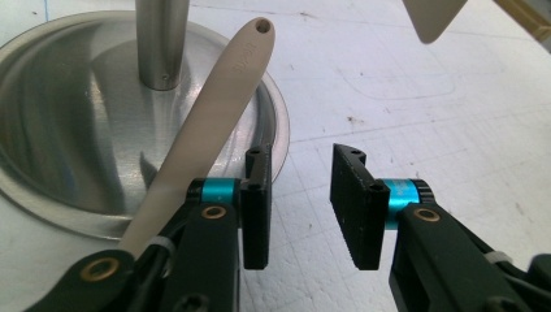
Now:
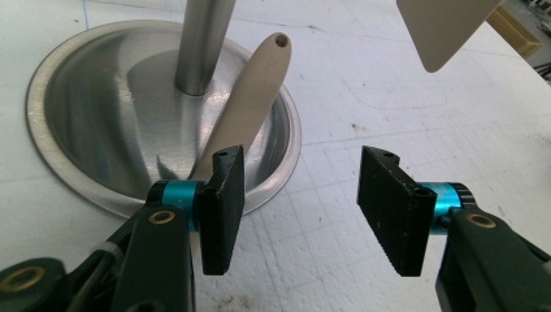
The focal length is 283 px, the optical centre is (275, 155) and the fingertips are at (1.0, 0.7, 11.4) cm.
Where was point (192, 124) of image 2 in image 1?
[164, 122]
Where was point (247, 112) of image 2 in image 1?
[222, 107]
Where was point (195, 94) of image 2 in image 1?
[161, 88]
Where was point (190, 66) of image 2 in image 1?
[151, 57]
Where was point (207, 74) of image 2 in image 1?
[173, 65]
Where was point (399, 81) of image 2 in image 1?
[401, 69]
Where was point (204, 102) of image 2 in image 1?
[175, 97]
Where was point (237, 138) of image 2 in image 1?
[210, 137]
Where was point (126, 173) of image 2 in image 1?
[96, 187]
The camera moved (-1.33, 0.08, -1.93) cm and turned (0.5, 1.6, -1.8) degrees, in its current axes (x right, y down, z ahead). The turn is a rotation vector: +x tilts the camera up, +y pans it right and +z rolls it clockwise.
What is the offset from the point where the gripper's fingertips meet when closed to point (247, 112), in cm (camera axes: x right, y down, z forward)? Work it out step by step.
Match in image 1: (222, 107)
Lens distortion: small
Without the rotation = (222, 107) rotated by (-0.5, -1.6, 1.8) degrees = (215, 108)
Parallax in x = 215 − 247 = -32 px
Pixels from centre = 215 − 275 = -60 px
Depth = (focal length × move right − pixels from centre × move ahead) ÷ parallax = (283 × (-1.33) − (-60) × (-1.93)) ÷ (-32) = (-376.39 − 115.8) ÷ (-32) = -492.19 ÷ (-32) = 15.4 cm
Right of the camera = (x − centre x) × depth ÷ focal length = (247 − 275) × 15.4 ÷ 283 = -1.5 cm
Down from the camera = (y − centre y) × depth ÷ focal length = (112 − 155) × 15.4 ÷ 283 = -2.3 cm
From the fingertips = (right, down, depth) − fingertips = (-1.5, -2.3, 15.4) − (1.0, 0.7, 11.4) = (-2.5, -3.0, 4.0) cm
Between the fingers? no
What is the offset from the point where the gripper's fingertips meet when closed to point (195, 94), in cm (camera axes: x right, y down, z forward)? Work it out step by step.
Match in image 1: (161, 88)
Lens distortion: small
Without the rotation = (161, 88) rotated by (-0.5, -1.6, 1.8) degrees = (154, 86)
Parallax in x = 154 − 195 = -41 px
Pixels from centre = 154 − 275 = -121 px
Depth = (focal length × move right − pixels from centre × move ahead) ÷ parallax = (283 × (-1.33) − (-121) × (-1.93)) ÷ (-41) = (-376.39 − 233.53) ÷ (-41) = -609.92 ÷ (-41) = 14.9 cm
Right of the camera = (x − centre x) × depth ÷ focal length = (195 − 275) × 14.9 ÷ 283 = -4.2 cm
Down from the camera = (y − centre y) × depth ÷ focal length = (94 − 155) × 14.9 ÷ 283 = -3.2 cm
From the fingertips = (right, down, depth) − fingertips = (-4.2, -3.2, 14.9) − (1.0, 0.7, 11.4) = (-5.2, -3.9, 3.5) cm
Between the fingers? no
